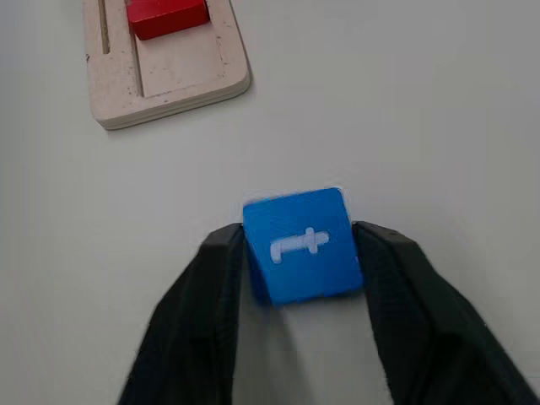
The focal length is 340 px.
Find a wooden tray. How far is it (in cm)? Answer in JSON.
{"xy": [141, 80], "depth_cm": 13.8}
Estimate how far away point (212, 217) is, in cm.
11.7
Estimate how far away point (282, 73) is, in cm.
13.9
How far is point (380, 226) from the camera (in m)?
0.108
